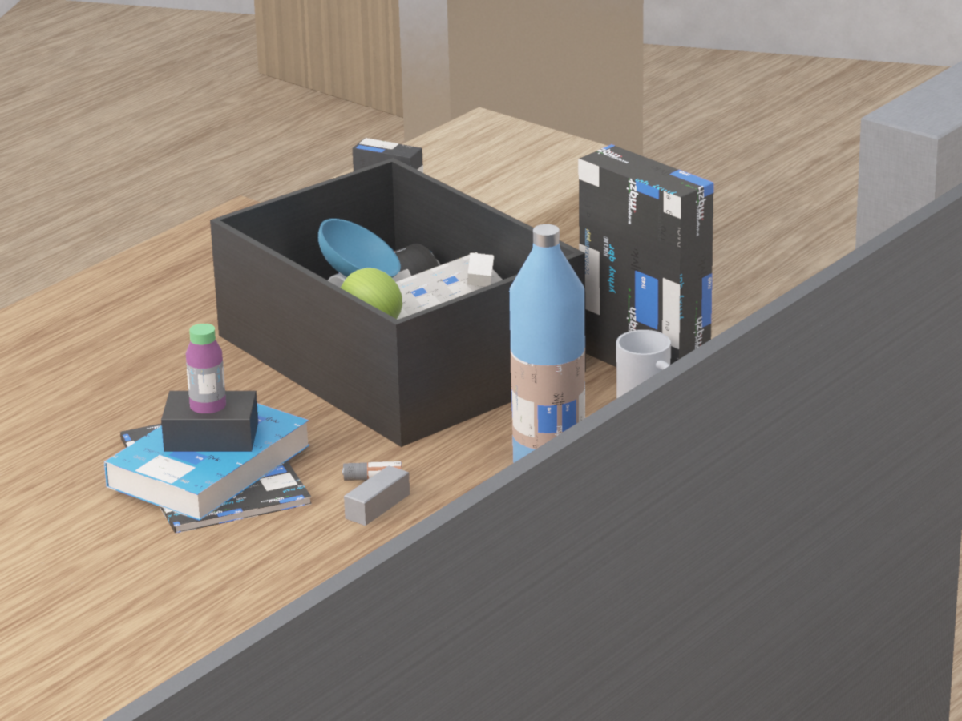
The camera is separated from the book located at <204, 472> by 3.31 metres.
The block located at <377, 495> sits 3.28 metres from the camera.
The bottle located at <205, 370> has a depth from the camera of 3.32 metres.
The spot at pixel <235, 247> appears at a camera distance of 3.62 metres.
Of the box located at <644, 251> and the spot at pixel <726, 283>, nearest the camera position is the box located at <644, 251>.
